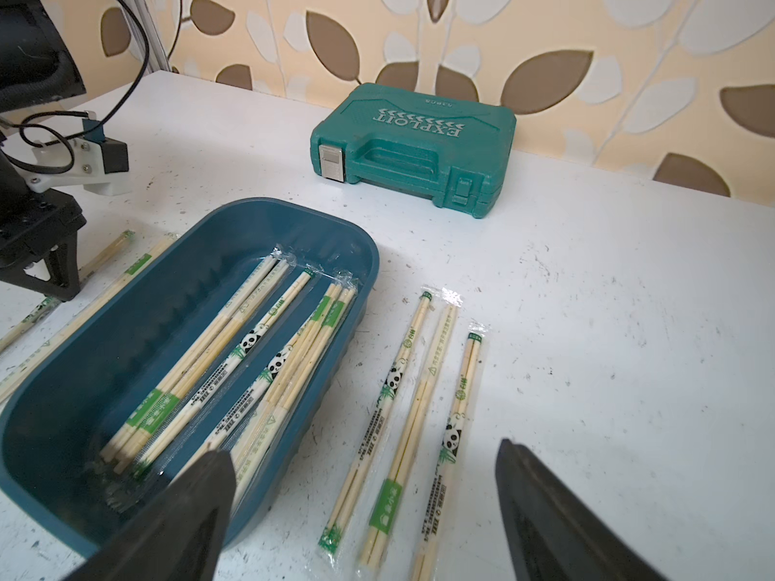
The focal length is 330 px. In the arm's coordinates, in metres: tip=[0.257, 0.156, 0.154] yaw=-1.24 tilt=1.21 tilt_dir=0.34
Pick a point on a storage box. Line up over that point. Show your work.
Storage box: pixel (88, 376)
Where the gripper would land: (358, 543)
Gap right in the image ~ -0.194 m
Gap up in the image ~ 0.082 m
Image right, in the arm's axes = (cos(yaw), sin(yaw)) = (cos(-1.24), sin(-1.24)) = (0.325, -0.946)
Image up, in the arm's axes = (-sin(yaw), cos(yaw)) = (0.946, 0.325)
Move = gap right * image right + gap up * image up = -0.194 * (0.325, -0.946) + 0.082 * (0.946, 0.325) = (0.015, 0.210) m
Target = tip + move = (0.257, 0.156) + (0.015, 0.210) = (0.272, 0.366) m
Length of the move = sqrt(0.015**2 + 0.210**2) = 0.211 m
Lined up before moving (within 0.02 m)? 0.211 >= 0.02, so no
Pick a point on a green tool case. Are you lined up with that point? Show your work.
Green tool case: pixel (415, 145)
Where the gripper would land: (358, 543)
Gap right in the image ~ 0.067 m
Gap up in the image ~ 0.373 m
Image right, in the arm's axes = (cos(yaw), sin(yaw)) = (cos(-1.24), sin(-1.24)) = (0.325, -0.946)
Image up, in the arm's axes = (-sin(yaw), cos(yaw)) = (0.946, 0.325)
Move = gap right * image right + gap up * image up = 0.067 * (0.325, -0.946) + 0.373 * (0.946, 0.325) = (0.375, 0.058) m
Target = tip + move = (0.257, 0.156) + (0.375, 0.058) = (0.632, 0.214) m
Length of the move = sqrt(0.375**2 + 0.058**2) = 0.379 m
Lined up (within 0.02 m)? 0.379 >= 0.02, so no
